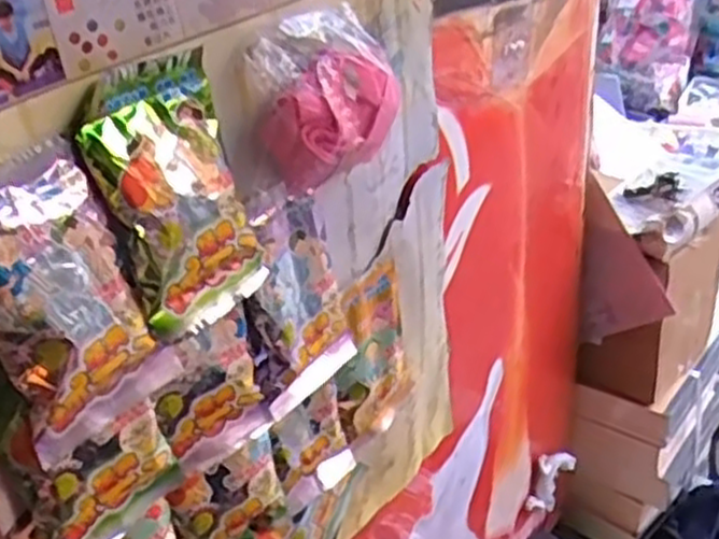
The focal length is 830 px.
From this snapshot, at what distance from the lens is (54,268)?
309 mm

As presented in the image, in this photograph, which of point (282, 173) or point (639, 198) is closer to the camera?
point (282, 173)

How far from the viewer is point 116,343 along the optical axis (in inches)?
13.00

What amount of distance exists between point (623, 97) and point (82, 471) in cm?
194.7

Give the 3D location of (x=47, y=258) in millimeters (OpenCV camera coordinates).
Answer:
(-115, -4, 308)

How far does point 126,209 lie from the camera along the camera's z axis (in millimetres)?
330

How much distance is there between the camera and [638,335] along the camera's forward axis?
2.659 feet

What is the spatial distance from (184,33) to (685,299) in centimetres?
65.8

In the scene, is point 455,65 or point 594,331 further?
point 594,331

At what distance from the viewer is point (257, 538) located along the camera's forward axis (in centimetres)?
47.8

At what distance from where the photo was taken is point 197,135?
356 mm

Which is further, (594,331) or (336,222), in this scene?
(594,331)

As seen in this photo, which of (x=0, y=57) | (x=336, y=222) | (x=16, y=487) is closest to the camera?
(x=0, y=57)

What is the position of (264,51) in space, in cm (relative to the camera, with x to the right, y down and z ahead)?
(-4.2, -9.7, 37.2)

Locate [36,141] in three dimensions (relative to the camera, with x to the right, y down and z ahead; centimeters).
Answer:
(-12.0, -4.7, 30.9)

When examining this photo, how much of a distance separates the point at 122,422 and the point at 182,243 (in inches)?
3.21

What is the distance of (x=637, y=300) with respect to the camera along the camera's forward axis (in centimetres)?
79.2

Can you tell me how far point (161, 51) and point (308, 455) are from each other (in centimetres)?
24.1

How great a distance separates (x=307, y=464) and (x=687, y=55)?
1922mm

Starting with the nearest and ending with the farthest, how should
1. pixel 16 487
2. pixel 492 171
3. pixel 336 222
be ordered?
1. pixel 16 487
2. pixel 336 222
3. pixel 492 171

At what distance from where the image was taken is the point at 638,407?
0.854 metres

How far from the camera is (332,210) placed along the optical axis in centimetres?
44.9

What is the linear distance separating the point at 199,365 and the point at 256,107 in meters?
0.121
